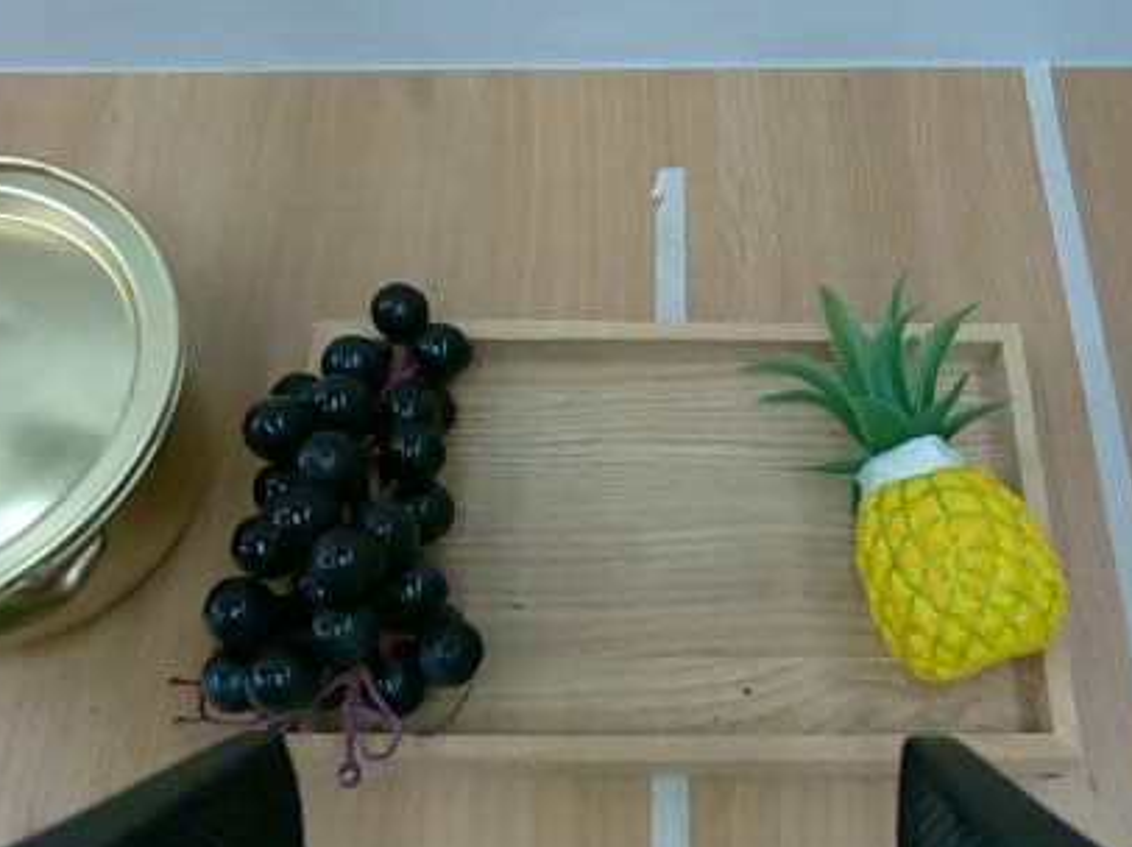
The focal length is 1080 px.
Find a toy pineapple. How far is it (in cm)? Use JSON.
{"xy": [966, 578], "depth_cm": 31.5}
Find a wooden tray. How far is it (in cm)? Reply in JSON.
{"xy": [648, 561], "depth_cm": 37.5}
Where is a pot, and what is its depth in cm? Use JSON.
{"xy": [9, 436], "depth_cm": 32.1}
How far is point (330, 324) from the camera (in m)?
0.396
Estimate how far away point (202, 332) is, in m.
0.422
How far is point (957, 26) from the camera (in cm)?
46.6
